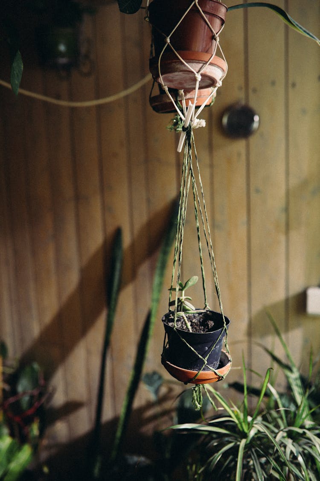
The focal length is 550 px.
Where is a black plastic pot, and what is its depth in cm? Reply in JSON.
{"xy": [196, 342], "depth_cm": 87.6}
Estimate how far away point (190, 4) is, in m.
0.852
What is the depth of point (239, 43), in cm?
130.6
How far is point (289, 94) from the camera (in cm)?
130.0
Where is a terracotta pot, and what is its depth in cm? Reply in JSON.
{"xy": [184, 72], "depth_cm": 86.7}
